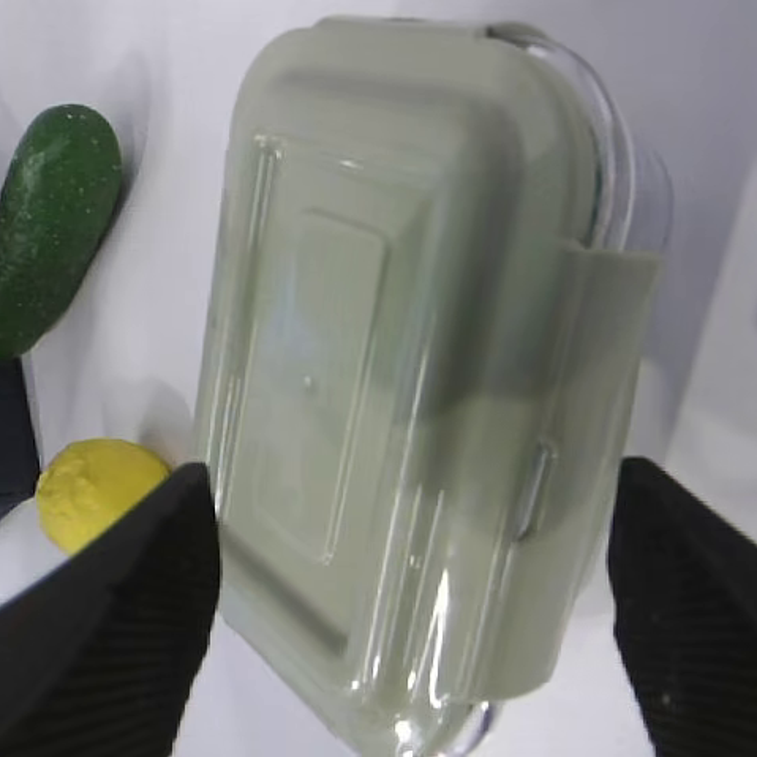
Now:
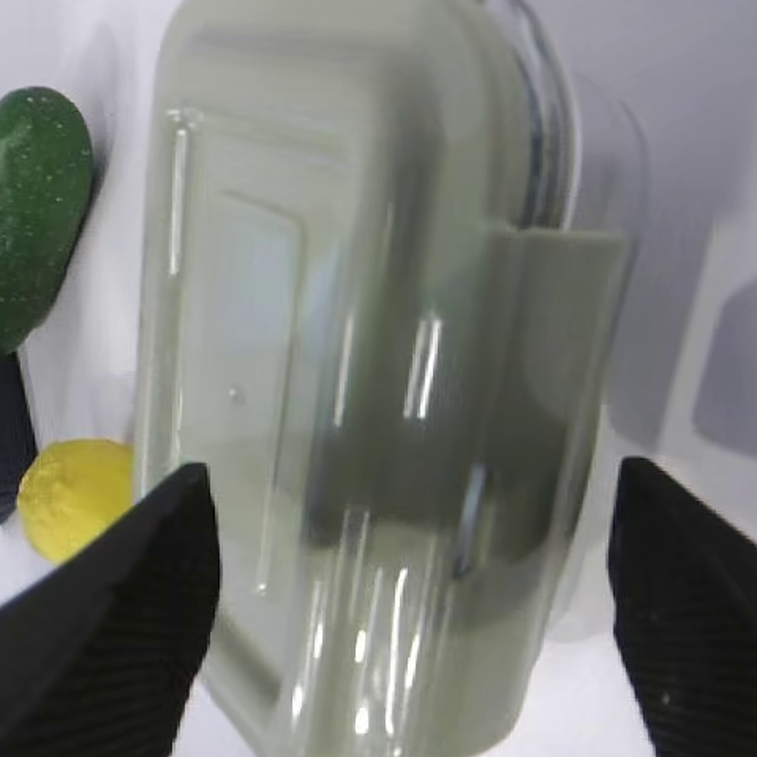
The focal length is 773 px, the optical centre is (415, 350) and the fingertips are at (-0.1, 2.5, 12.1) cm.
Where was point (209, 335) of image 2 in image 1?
[285, 333]
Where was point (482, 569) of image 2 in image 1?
[538, 533]
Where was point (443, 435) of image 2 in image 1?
[513, 417]
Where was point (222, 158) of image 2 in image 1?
[307, 181]
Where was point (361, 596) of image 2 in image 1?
[430, 558]
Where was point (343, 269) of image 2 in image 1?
[427, 278]
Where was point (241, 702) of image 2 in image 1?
[303, 656]
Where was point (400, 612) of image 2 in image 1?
[466, 571]
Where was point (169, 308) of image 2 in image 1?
[244, 309]
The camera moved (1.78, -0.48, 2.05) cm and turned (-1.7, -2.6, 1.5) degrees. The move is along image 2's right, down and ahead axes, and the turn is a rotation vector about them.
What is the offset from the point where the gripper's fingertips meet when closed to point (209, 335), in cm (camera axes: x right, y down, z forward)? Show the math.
Match in image 1: (285, 333)
Lens distortion: small
Without the rotation = (285, 333) rotated by (1.7, 2.6, -1.5) degrees = (320, 313)
Parallax in x = 320 − 209 = 111 px
Pixels from centre = 320 − 415 = -95 px
Depth = (focal length × move right − pixels from centre × move ahead) / parallax = (773 × 1.78 − (-95) × 2.05) / 111 = (1375.94 − (-194.75)) / 111 = 1570.69 / 111 = 14.2 cm
Right of the camera = (x − centre x) × depth / focal length = (209 − 415) × 14.2 / 773 = -3.8 cm
Down from the camera = (y − centre y) × depth / focal length = (335 − 350) × 14.2 / 773 = -0.3 cm
From the fingertips = (right, down, depth) − fingertips = (-3.8, -0.3, 14.2) − (-0.1, 2.5, 12.1) = (-3.7, -2.8, 2.1) cm
Between the fingers? no
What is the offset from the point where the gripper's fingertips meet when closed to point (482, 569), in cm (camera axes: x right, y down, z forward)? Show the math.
Match in image 1: (538, 533)
Lens distortion: small
Without the rotation = (538, 533) rotated by (1.7, 2.6, -1.5) degrees = (578, 507)
Parallax in x = 578 − 482 = 96 px
Pixels from centre = 578 − 415 = 163 px
Depth = (focal length × move right − pixels from centre × move ahead) / parallax = (773 × 1.78 − 163 × 2.05) / 96 = (1375.94 − 334.15) / 96 = 1041.79 / 96 = 10.9 cm
Right of the camera = (x − centre x) × depth / focal length = (482 − 415) × 10.9 / 773 = 0.9 cm
Down from the camera = (y − centre y) × depth / focal length = (569 − 350) × 10.9 / 773 = 3.1 cm
From the fingertips = (right, down, depth) − fingertips = (0.9, 3.1, 10.9) − (-0.1, 2.5, 12.1) = (1.0, 0.6, -1.2) cm
Between the fingers? yes
